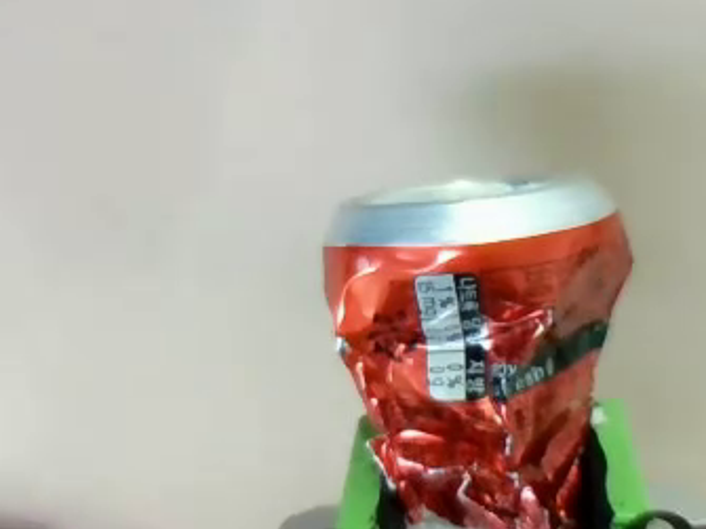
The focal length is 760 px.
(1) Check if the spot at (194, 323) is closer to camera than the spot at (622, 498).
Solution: No
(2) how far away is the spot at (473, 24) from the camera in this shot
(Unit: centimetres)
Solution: Its depth is about 23.3cm.
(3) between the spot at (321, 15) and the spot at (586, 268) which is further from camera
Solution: The farther one is the spot at (321, 15).
